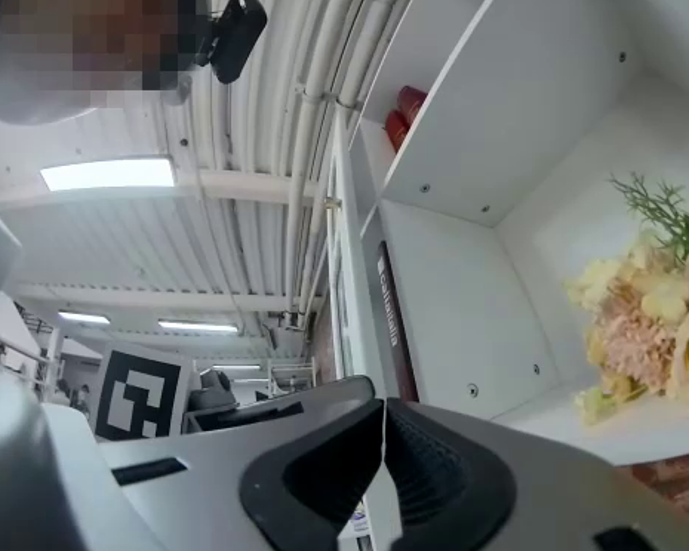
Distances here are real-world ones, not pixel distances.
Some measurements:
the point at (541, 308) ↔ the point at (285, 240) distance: 2.288 metres.
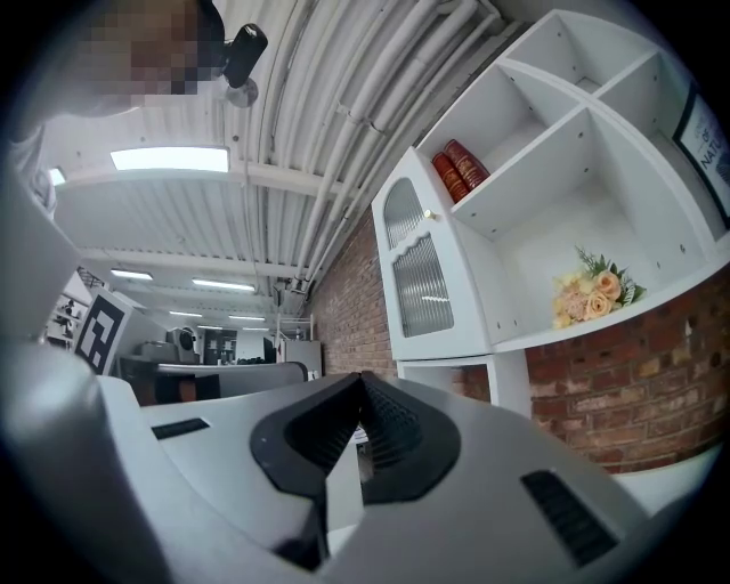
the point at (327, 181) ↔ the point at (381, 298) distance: 0.980 metres.
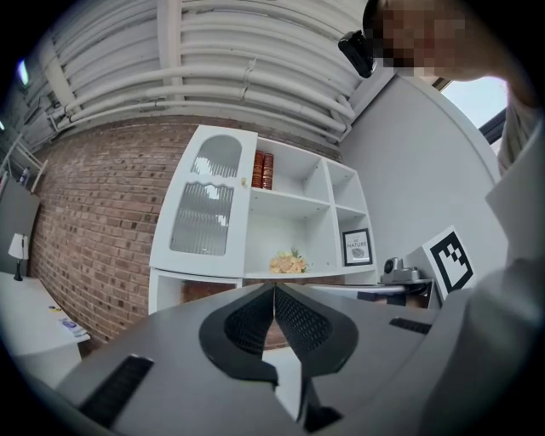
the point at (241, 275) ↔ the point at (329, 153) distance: 1.478 metres.
